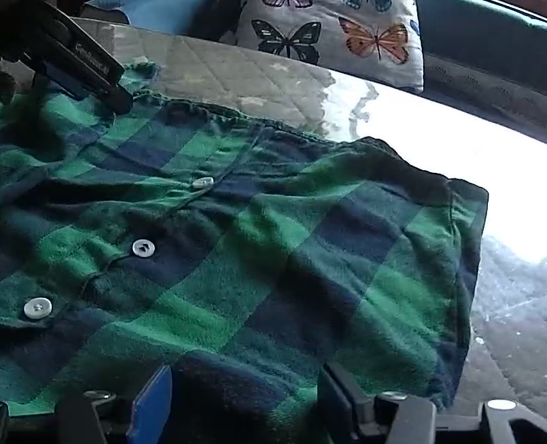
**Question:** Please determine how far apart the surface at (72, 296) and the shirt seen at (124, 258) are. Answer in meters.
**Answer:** That's roughly 0.036 m.

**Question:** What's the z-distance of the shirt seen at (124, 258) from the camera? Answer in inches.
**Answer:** I'd estimate 9.4 in.

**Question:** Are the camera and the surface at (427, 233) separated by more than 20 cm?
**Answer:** yes

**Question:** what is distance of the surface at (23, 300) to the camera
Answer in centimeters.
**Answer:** 20.3 cm or so.

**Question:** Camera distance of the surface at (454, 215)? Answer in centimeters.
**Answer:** The camera is 30.4 cm from the surface at (454, 215).

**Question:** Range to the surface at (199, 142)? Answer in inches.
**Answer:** The surface at (199, 142) sits about 14.1 in away.

